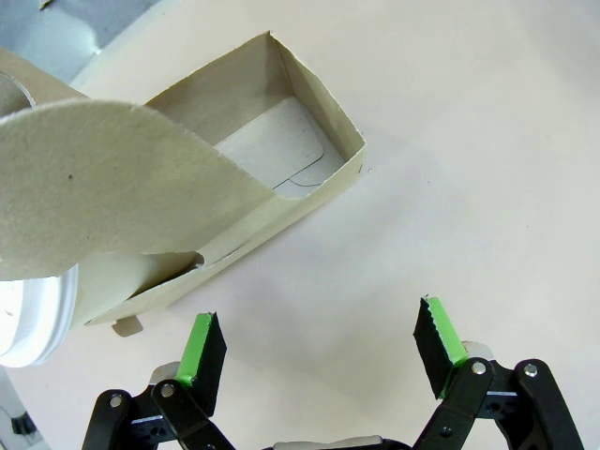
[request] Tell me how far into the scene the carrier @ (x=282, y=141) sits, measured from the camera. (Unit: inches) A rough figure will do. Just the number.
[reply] 10
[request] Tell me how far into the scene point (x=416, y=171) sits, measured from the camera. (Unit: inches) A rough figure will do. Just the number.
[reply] 9
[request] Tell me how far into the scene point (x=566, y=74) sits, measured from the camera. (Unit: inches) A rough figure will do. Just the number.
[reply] 8
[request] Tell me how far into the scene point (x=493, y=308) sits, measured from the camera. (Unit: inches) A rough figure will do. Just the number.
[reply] 9
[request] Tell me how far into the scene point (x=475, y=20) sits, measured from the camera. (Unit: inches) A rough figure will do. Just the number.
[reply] 9
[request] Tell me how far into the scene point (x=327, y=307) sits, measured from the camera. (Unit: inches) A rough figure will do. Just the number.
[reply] 9
